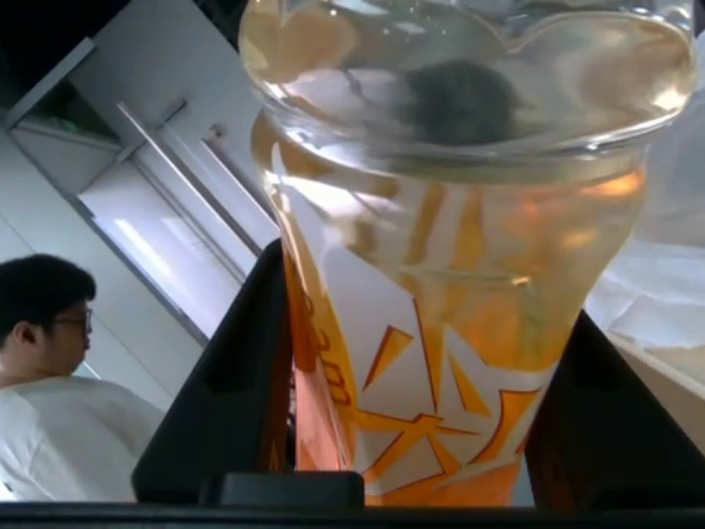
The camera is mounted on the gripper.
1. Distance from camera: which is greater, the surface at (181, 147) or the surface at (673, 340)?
It would be the surface at (181, 147).
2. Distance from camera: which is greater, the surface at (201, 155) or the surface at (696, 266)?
It would be the surface at (201, 155).
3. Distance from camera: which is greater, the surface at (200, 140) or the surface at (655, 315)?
It would be the surface at (200, 140).
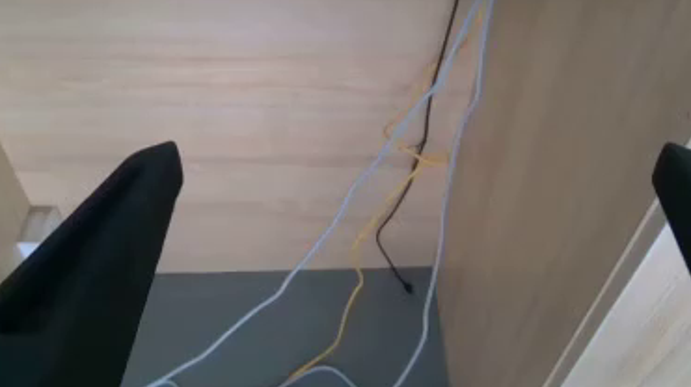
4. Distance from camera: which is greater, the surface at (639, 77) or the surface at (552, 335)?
It would be the surface at (552, 335).
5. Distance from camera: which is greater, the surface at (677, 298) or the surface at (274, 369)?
It would be the surface at (274, 369).
